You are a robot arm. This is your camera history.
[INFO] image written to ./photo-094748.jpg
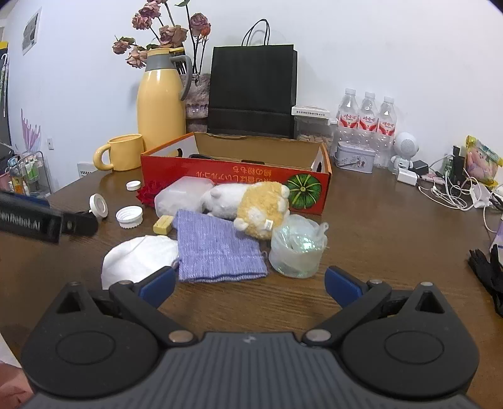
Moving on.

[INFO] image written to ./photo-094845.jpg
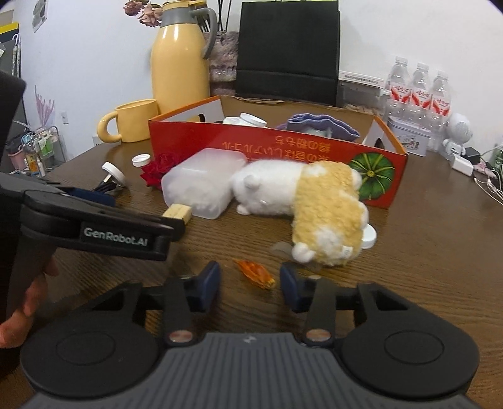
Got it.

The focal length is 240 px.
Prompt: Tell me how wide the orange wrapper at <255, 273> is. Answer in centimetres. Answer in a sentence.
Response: To fit around the orange wrapper at <255, 273>, the fingers should spread 1.5 cm.

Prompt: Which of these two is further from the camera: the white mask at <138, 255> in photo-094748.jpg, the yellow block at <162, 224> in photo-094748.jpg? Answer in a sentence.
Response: Out of the white mask at <138, 255> in photo-094748.jpg and the yellow block at <162, 224> in photo-094748.jpg, the one further from the camera is the yellow block.

